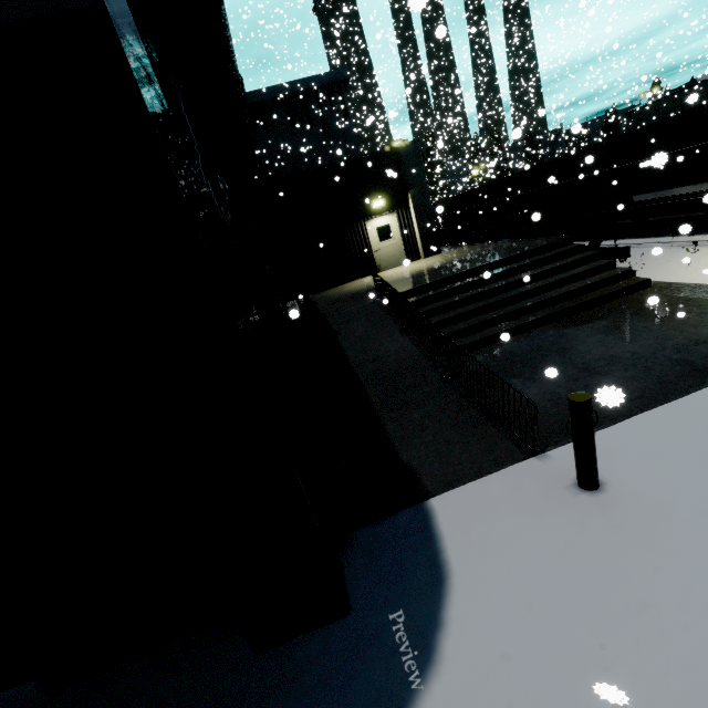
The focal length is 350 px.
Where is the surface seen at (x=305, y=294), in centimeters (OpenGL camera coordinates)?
(-225, 277, -1656)

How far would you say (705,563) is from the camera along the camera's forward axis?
9.78 feet

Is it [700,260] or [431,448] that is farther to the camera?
[700,260]

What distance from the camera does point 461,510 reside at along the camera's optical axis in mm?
4215

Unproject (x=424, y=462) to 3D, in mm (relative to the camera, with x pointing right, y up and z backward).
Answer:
(1023, -1587, -5156)

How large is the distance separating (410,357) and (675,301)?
248 inches

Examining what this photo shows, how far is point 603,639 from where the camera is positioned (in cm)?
270

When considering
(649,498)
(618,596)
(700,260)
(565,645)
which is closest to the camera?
(565,645)

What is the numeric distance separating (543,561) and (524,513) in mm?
594

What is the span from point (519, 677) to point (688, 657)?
1.15 m

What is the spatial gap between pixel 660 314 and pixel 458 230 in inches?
480

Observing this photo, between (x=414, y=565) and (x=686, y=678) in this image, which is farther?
(x=414, y=565)

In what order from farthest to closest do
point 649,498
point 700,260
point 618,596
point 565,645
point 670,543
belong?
point 700,260, point 649,498, point 670,543, point 618,596, point 565,645

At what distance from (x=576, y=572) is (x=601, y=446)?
6.35ft

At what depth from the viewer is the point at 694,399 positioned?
485cm

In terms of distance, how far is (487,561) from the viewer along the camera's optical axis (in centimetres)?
354

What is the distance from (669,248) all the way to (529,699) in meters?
14.3

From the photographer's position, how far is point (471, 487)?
452 cm

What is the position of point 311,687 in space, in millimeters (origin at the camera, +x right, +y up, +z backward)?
(-357, -2795, -2967)

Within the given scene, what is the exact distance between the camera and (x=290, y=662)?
3.19 metres

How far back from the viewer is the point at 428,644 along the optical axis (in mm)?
3006

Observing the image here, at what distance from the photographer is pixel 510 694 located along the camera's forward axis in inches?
101
